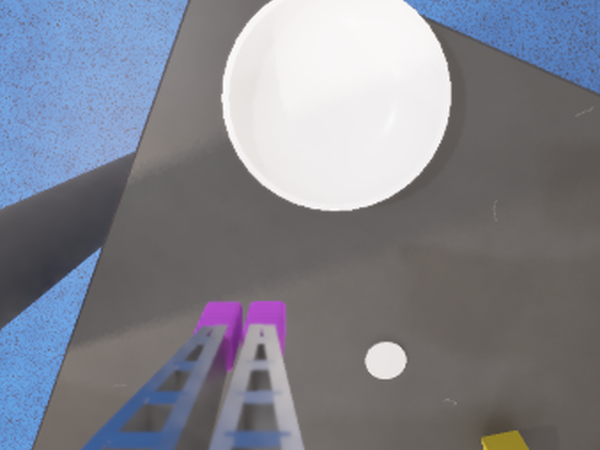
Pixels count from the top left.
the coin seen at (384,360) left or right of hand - right
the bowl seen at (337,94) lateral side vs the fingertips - right
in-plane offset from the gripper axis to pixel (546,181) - 6 in to the right / 0 in up
